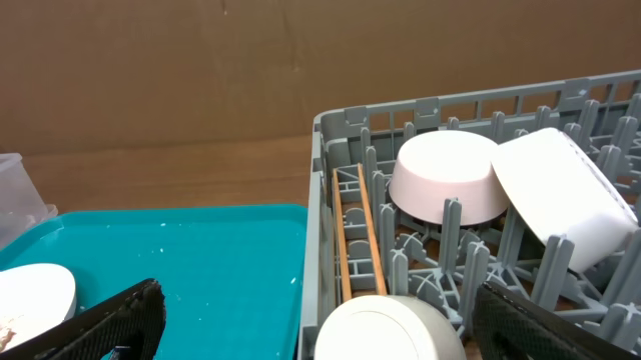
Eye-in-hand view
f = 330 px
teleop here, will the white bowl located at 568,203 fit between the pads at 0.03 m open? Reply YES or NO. NO.
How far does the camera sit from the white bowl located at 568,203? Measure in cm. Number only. 21.6
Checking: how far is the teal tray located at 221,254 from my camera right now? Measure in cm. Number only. 36.9
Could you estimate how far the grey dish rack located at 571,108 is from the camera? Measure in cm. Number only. 40.1
